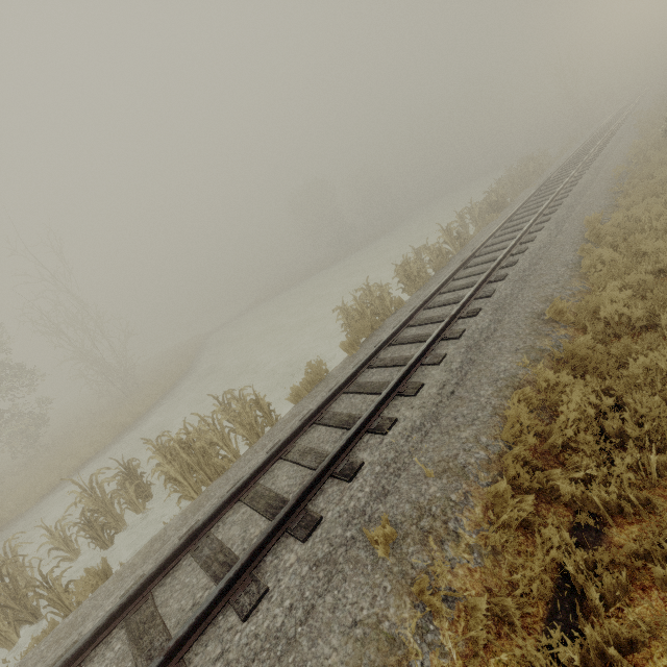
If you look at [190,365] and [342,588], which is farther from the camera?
[190,365]

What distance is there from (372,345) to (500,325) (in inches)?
134

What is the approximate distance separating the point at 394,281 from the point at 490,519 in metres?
16.8

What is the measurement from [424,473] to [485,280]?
21.3ft

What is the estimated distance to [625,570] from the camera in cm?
291

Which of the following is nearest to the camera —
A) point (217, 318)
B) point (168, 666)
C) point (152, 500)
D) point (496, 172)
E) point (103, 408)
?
point (168, 666)

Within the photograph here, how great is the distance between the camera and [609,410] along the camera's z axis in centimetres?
434

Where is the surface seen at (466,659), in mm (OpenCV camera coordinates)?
(1175, 2880, 2949)

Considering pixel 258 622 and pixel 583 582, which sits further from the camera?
pixel 258 622

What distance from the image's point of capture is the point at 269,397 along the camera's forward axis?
40.8 feet

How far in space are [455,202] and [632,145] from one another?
25.3m

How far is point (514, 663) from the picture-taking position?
9.51ft

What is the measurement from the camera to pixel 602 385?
4711mm

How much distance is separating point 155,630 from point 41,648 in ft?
9.14

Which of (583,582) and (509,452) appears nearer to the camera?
(583,582)

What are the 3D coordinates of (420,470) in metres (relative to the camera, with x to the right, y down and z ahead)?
(1.21, 1.91, 4.64)

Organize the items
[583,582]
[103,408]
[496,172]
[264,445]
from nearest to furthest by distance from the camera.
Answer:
[583,582] → [264,445] → [103,408] → [496,172]

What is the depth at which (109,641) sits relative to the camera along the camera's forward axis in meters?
4.40

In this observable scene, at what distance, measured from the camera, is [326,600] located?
143 inches

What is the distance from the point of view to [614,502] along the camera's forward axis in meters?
3.48

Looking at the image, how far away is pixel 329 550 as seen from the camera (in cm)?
408
